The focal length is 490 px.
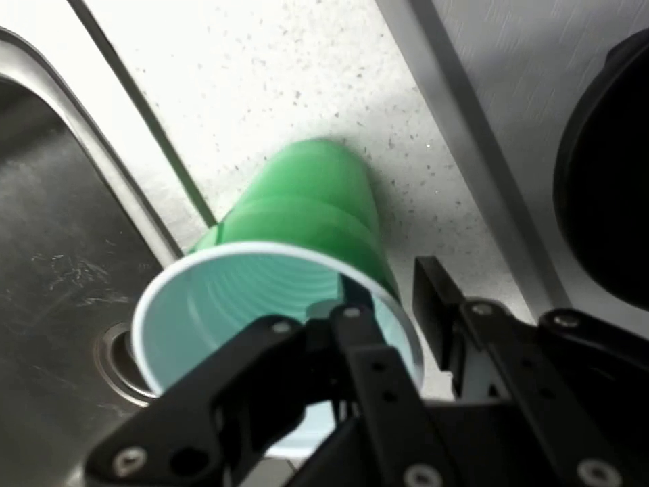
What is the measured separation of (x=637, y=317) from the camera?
0.274m

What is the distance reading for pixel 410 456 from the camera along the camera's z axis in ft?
0.247

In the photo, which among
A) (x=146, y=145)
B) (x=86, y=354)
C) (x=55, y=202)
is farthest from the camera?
(x=86, y=354)

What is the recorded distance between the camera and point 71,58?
24.4cm

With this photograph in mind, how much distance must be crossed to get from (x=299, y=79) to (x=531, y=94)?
107mm

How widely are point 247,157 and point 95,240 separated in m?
0.260

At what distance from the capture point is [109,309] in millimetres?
488

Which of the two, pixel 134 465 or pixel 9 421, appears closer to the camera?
pixel 134 465

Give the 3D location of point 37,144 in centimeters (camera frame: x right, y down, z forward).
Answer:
(-23.9, -8.3, 39.9)

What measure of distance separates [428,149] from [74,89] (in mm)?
186

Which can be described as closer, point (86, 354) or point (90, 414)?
point (86, 354)

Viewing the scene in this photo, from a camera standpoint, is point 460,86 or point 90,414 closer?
point 460,86

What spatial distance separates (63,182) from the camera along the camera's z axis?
421mm

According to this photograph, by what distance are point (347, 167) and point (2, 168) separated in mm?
351

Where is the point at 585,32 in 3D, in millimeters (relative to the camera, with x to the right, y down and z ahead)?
(111, -90, 215)

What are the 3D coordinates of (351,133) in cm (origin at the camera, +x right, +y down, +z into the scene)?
(1.3, -5.5, 24.7)

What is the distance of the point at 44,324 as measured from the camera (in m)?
0.505

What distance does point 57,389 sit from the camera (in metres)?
0.543

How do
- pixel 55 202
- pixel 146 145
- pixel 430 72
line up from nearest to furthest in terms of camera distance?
pixel 430 72 < pixel 146 145 < pixel 55 202

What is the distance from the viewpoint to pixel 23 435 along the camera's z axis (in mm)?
549

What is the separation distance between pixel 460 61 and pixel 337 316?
0.153 m

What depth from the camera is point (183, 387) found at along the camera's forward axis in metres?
0.098

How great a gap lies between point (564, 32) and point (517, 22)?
0.066 ft
